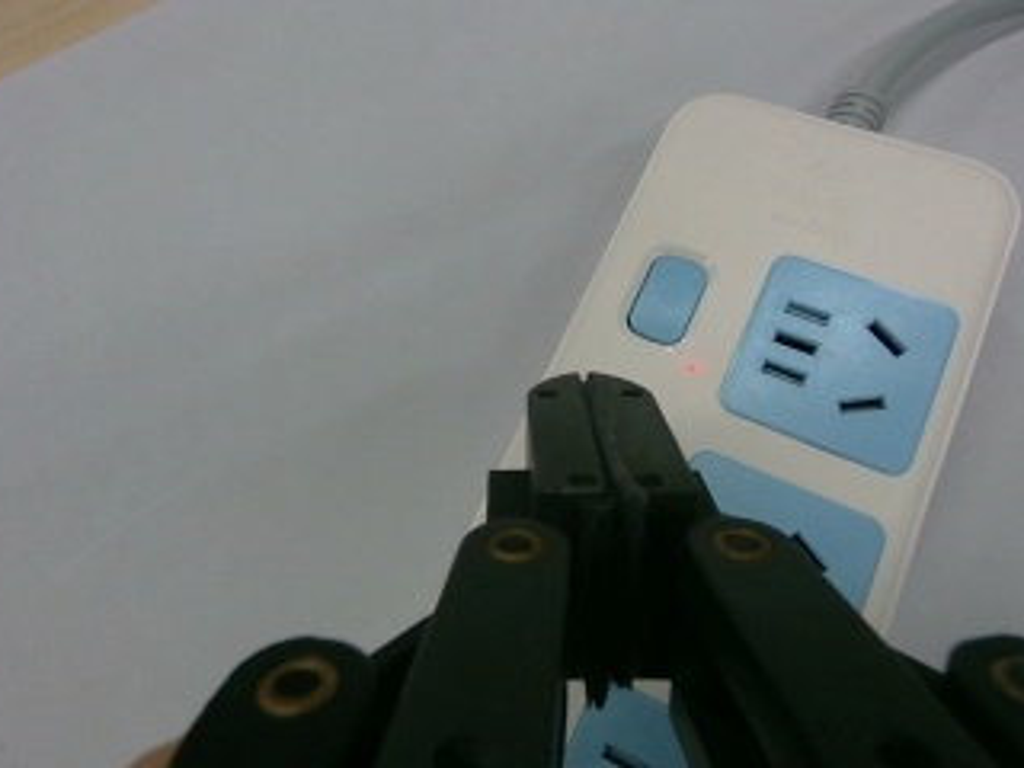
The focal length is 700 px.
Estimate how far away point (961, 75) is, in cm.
17.4
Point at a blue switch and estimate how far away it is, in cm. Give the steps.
Pixel: (676, 280)
Endpoints: (640, 286), (693, 310)
Size in the image = sqrt((693 - 640)^2 + (310 - 286)^2) = 58 px
True size ≈ 1.1 cm
Distance = focal length * true size / size in the image = 700 * 1.1 / 58 = 13.3 cm
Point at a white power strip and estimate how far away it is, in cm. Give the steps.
Pixel: (795, 286)
Endpoints: (590, 286), (958, 406)
Size in the image = sqrt((958 - 590)^2 + (406 - 286)^2) = 387 px
True size ≈ 6.9 cm
Distance = focal length * true size / size in the image = 700 * 6.9 / 387 = 12.5 cm
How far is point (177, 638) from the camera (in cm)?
15.8
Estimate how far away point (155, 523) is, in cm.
16.8
